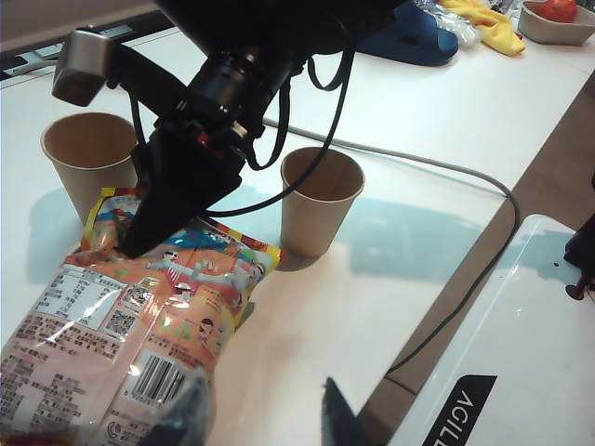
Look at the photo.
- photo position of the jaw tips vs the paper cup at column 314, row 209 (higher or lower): Lower.
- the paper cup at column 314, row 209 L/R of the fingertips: Right.
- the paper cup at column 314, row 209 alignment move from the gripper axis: Right: 0.01 m, down: 0.08 m.
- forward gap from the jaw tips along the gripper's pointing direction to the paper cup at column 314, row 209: 0.25 m.
